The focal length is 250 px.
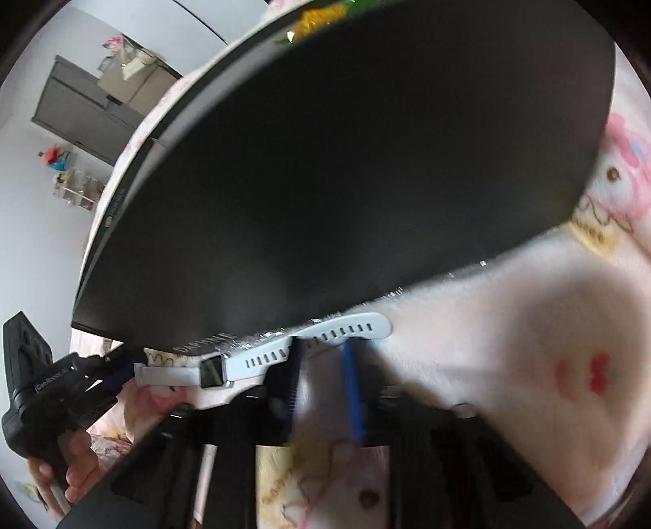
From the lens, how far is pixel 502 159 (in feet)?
0.146

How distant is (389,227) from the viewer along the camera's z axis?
2.55 inches

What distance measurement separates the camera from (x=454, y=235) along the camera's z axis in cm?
7.2

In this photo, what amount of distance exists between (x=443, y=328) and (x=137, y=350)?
0.227 m

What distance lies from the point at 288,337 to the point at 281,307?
0.030 metres

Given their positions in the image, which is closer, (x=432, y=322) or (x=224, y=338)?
(x=432, y=322)

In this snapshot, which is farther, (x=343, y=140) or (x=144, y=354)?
(x=144, y=354)

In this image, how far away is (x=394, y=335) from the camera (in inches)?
3.83

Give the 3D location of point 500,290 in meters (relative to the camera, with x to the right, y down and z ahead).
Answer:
(0.069, 0.005, 0.079)

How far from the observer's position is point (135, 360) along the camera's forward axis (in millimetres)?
167

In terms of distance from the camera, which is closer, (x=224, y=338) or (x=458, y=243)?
(x=458, y=243)

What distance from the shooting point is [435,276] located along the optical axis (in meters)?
0.095

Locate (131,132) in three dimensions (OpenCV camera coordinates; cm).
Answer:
(-192.6, -145.3, 165.9)

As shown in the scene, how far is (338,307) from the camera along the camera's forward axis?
0.110 m

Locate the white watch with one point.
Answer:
[212, 372]

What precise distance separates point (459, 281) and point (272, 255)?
7.3 cm

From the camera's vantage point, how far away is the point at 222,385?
0.464 feet
